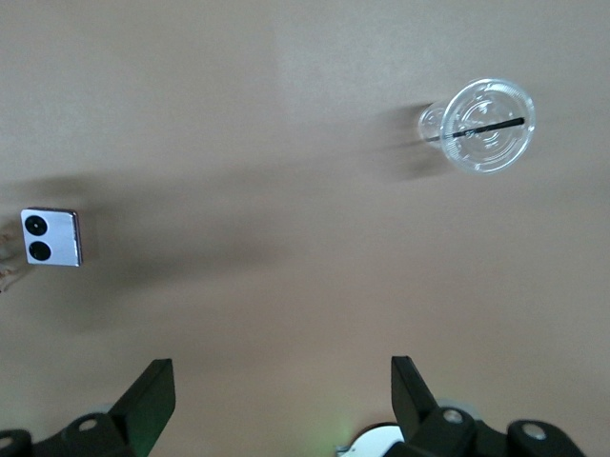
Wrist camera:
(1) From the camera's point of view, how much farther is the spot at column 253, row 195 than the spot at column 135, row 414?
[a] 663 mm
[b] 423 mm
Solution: b
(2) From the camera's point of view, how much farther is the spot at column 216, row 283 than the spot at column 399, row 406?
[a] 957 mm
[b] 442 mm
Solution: b
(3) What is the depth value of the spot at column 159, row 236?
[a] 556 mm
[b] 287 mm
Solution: a
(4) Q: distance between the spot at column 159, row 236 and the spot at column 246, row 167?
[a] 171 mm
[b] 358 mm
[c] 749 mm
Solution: a
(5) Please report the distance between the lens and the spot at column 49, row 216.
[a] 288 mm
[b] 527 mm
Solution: b
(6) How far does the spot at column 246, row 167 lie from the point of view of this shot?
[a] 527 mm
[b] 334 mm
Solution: a
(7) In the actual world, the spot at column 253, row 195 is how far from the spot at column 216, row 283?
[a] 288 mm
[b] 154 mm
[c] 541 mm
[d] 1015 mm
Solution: b
